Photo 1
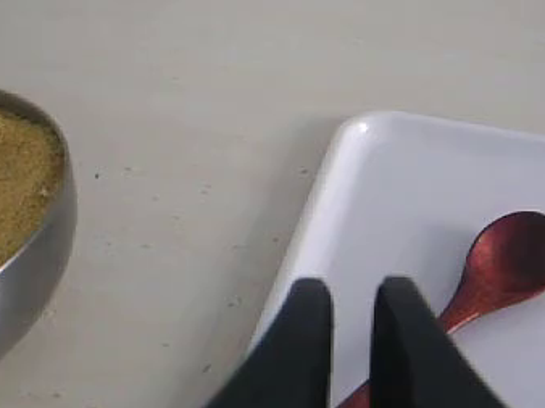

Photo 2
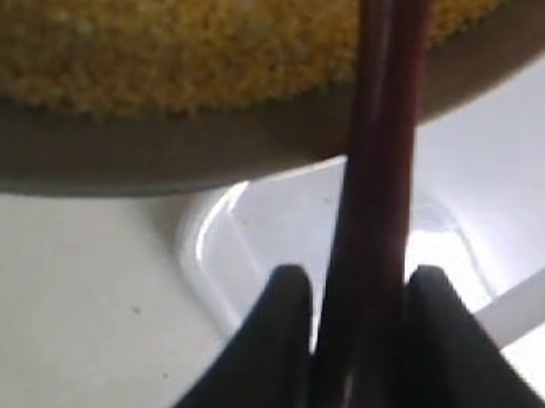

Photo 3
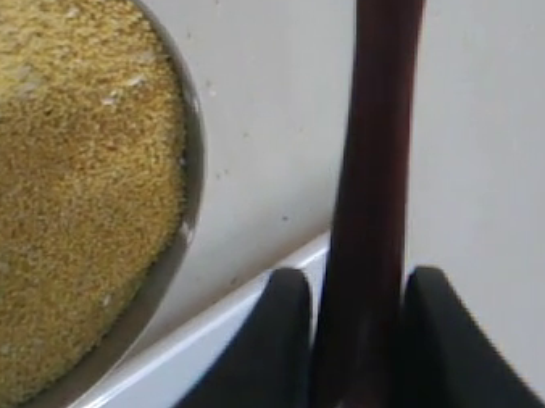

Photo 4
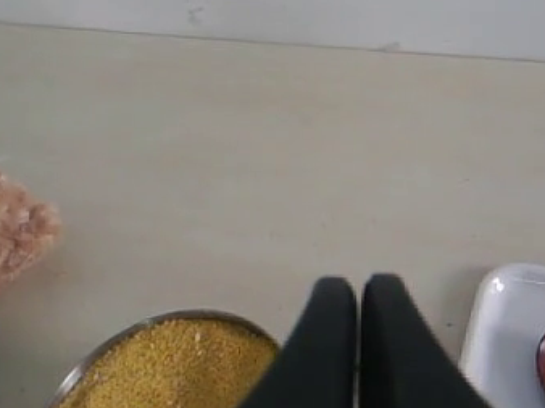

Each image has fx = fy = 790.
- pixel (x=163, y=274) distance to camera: 63.9 cm
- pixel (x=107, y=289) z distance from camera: 64.0 cm
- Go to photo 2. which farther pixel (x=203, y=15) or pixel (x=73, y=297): pixel (x=73, y=297)
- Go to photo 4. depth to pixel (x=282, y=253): 63.0 cm
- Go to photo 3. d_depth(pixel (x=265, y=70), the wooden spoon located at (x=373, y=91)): 25.6 cm
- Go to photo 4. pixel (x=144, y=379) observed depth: 50.5 cm
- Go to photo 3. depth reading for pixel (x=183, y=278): 37.0 cm
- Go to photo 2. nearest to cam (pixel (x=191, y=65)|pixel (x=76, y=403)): pixel (x=191, y=65)
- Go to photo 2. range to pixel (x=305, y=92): 11.8 cm
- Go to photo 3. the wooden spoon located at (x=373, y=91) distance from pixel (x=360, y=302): 2.7 cm
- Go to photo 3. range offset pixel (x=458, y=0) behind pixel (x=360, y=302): 32.3 cm
